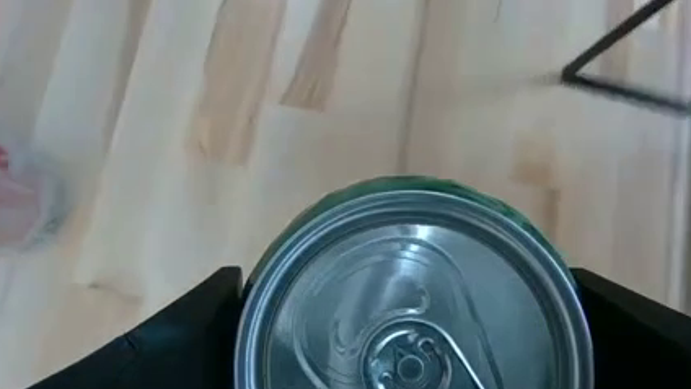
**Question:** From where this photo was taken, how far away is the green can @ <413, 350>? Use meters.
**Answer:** Its depth is about 0.085 m.

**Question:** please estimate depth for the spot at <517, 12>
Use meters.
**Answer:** Roughly 0.398 m.

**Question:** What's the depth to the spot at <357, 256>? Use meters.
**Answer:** Around 0.087 m.

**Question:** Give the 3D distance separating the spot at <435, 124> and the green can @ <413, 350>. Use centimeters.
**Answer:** Estimated: 30.2 cm.

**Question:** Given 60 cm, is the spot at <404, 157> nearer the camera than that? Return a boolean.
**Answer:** true

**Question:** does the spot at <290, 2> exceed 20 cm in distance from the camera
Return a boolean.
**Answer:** true

